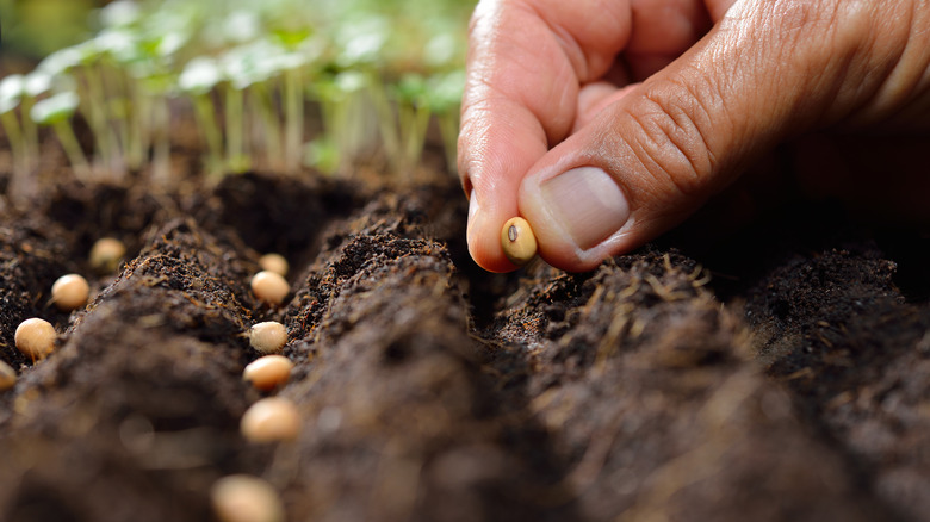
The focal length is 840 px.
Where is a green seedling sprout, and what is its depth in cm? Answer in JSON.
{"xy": [293, 89], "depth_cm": 25.7}
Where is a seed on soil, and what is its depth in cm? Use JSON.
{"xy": [271, 421], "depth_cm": 12.5}
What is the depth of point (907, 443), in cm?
11.9
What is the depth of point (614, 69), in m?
0.216
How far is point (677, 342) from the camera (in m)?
0.123
